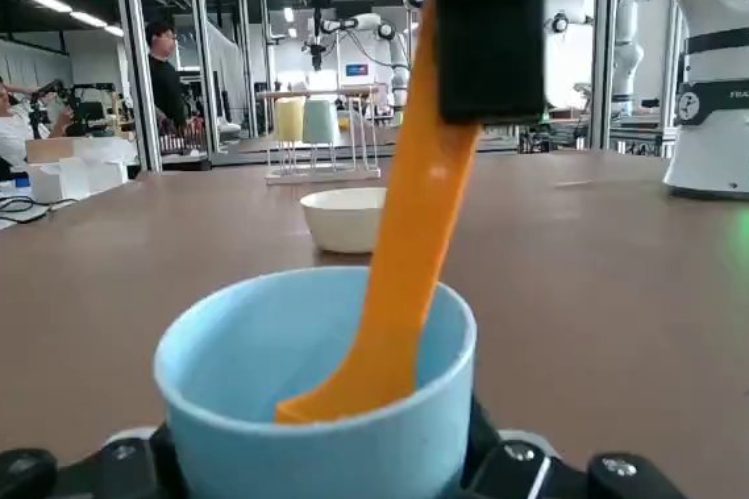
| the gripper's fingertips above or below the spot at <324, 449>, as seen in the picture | above |
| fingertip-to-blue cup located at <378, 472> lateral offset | right: 11mm |
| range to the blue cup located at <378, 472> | 89mm |
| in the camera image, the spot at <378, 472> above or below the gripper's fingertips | below |
